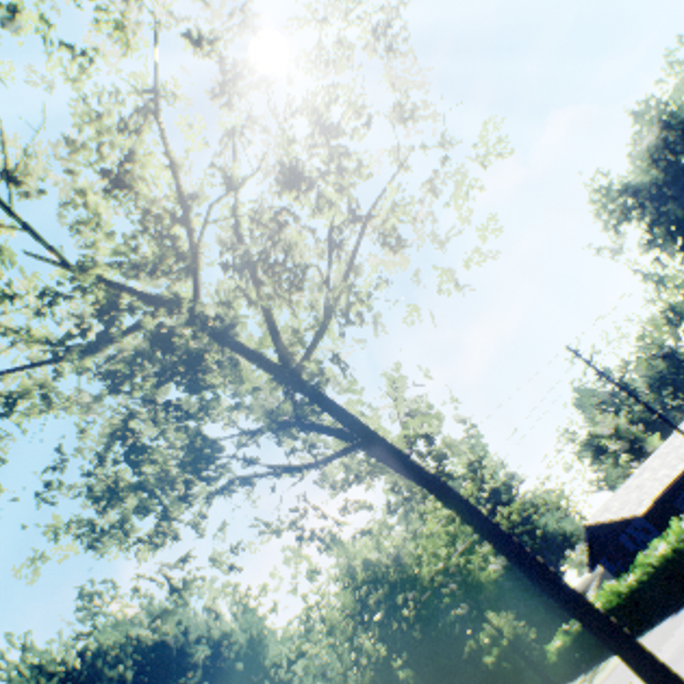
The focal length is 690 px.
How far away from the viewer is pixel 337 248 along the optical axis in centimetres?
1524

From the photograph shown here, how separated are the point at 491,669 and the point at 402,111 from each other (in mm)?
52565

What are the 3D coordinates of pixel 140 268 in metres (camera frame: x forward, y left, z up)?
(14.47, 4.16, 1.44)

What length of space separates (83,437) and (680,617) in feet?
92.1

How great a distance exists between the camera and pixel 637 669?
13.4 meters

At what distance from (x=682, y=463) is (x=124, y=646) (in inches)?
1777

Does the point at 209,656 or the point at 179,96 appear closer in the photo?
the point at 179,96

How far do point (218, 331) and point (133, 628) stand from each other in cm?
5078

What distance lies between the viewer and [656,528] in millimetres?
41332

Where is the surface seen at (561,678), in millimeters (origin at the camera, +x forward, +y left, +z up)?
(59645, -19646, -30380)

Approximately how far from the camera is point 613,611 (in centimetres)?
4298

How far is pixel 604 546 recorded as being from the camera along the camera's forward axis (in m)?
47.7

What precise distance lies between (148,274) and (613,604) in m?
39.2

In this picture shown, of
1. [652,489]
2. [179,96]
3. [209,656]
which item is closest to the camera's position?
[179,96]

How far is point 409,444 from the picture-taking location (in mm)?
17695

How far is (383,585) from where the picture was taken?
4369 cm

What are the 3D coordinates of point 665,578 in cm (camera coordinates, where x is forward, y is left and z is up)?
(3638, -1741, -1288)

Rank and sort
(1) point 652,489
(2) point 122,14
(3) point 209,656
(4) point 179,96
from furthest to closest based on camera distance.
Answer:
(3) point 209,656 → (1) point 652,489 → (4) point 179,96 → (2) point 122,14

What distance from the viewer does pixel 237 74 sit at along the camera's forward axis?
14698mm

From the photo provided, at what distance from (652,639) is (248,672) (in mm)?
38167

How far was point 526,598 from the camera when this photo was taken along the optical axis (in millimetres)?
72746

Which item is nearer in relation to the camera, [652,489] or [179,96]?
[179,96]
